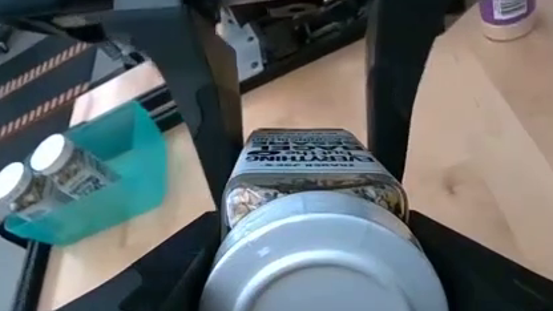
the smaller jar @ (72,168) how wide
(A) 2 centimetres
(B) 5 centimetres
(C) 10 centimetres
(B)
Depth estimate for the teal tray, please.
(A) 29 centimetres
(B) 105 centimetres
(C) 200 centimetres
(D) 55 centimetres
(D)
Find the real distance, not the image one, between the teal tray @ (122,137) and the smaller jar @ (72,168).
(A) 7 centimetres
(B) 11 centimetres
(B)
